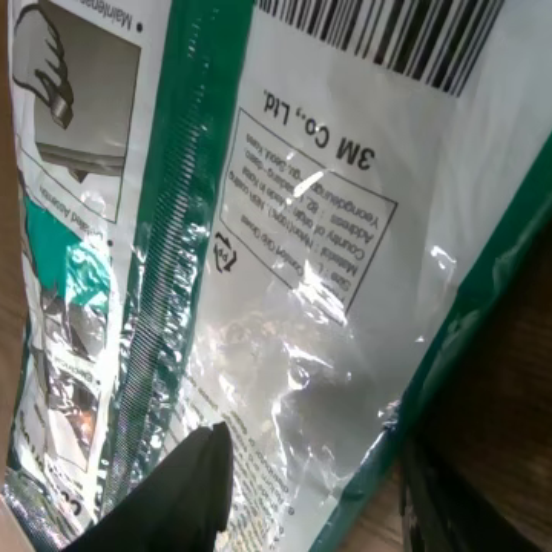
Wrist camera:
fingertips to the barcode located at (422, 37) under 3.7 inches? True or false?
True
